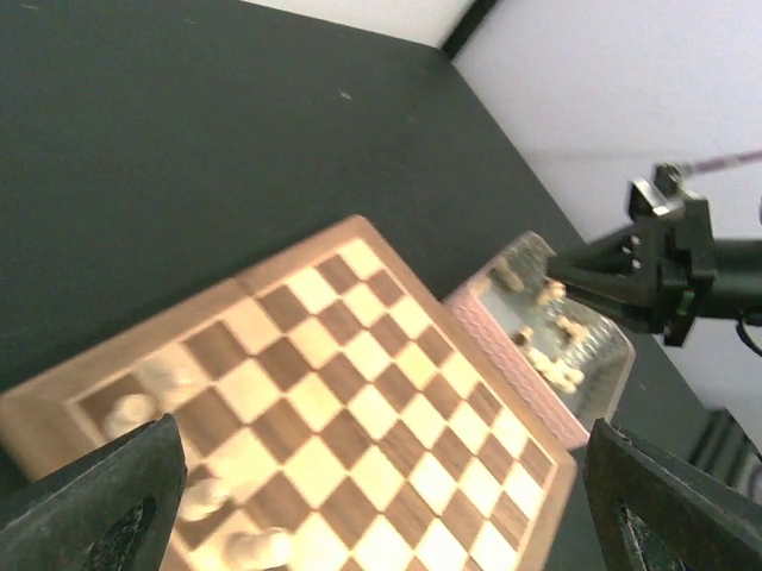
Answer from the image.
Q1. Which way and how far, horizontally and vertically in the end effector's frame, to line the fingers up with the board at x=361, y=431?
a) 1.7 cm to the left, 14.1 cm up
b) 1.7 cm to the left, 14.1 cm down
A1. b

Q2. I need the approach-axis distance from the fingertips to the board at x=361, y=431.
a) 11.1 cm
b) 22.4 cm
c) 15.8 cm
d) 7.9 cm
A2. c

